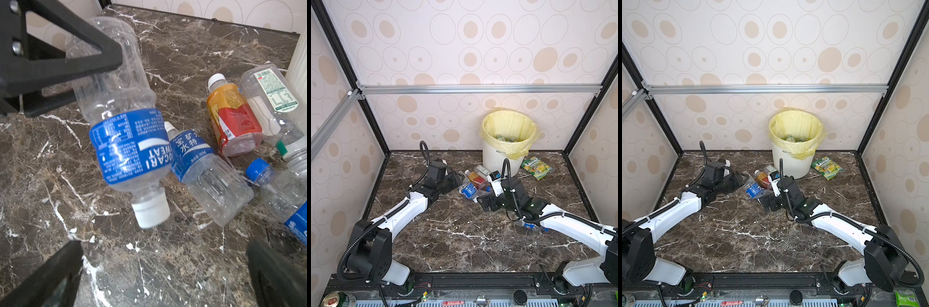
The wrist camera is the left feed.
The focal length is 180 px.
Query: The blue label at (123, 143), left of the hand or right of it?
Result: left
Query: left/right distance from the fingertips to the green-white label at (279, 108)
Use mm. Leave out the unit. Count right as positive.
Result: 158
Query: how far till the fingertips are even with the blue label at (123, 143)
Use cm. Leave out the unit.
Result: 5.4
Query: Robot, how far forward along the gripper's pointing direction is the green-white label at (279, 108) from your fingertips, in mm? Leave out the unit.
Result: 172
